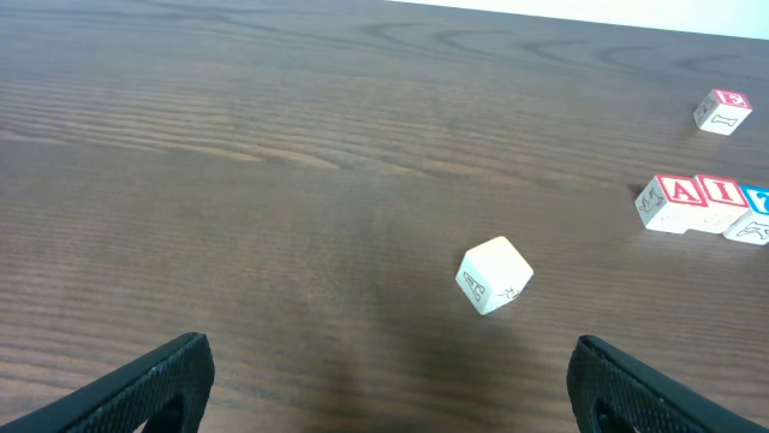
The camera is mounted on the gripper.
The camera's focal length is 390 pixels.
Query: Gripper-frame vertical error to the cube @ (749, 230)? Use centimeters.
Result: 6.2 cm down
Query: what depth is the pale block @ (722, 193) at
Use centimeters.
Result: ~28.3 cm
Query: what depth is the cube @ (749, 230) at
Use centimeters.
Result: ~28.5 cm
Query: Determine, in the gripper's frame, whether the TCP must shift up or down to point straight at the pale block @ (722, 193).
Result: down
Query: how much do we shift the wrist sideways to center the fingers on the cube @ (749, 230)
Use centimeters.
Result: 26.8 cm right
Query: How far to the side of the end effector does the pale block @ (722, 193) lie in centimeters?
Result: 24.6 cm right
